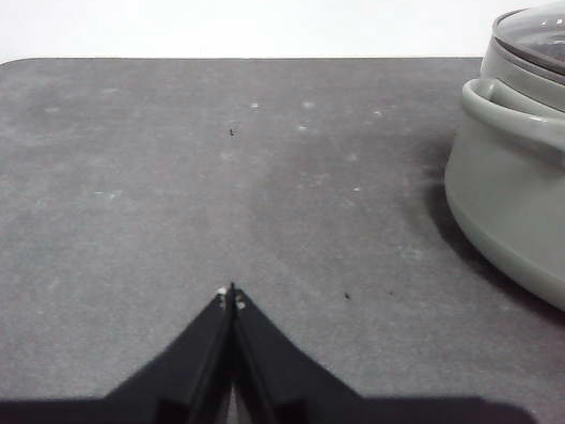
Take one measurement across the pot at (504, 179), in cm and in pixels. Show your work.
Physical span ≈ 17.1 cm
Opposite edges: (504, 15), (504, 271)
Span in the image = 271 - 15 = 256 px
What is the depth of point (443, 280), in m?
0.315
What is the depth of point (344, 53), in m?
0.722
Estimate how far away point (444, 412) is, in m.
0.055
